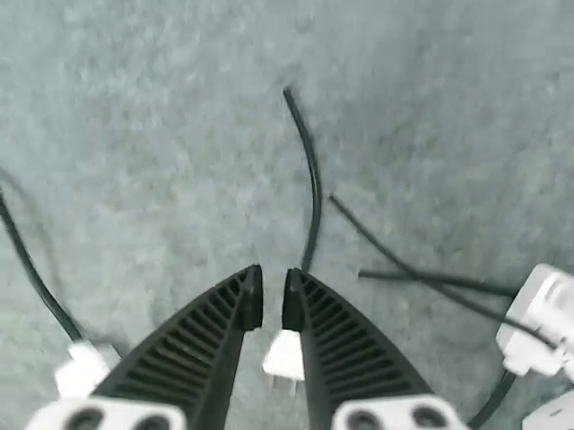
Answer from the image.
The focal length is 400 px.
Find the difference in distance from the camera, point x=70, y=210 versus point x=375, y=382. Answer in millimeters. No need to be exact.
Roughly 159 millimetres
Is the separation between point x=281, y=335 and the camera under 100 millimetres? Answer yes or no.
No
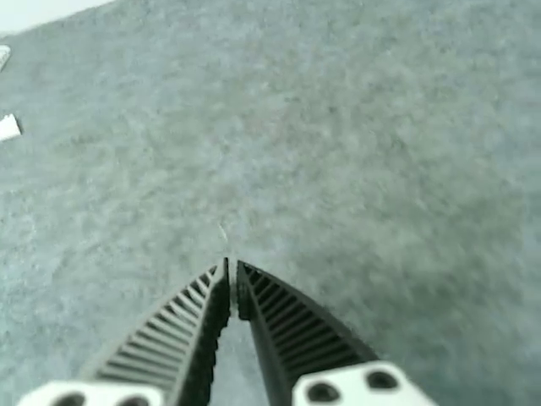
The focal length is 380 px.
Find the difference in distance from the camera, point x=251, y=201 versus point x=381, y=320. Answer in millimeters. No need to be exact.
Roughly 48 millimetres
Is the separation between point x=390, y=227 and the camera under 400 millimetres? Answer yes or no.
Yes
